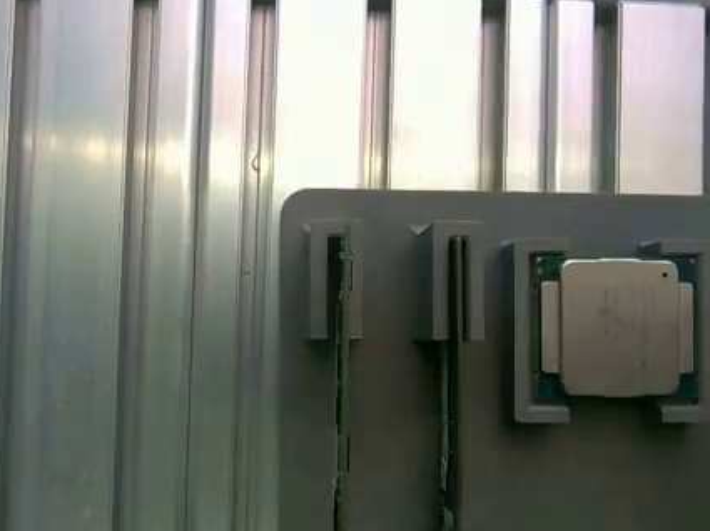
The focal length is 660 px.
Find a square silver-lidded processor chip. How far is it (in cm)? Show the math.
Location: (620, 321)
Edge pixels: (620, 259), (620, 396)
Apparent size = 396 − 259 = 137 px
Actual size ≈ 4.3 cm
Depth = focal length × actual size ÷ apparent size = 660 × 4.3 ÷ 137 = 20.7 cm
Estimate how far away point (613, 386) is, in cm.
20.3
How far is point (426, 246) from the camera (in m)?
0.202
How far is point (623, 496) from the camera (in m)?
0.216
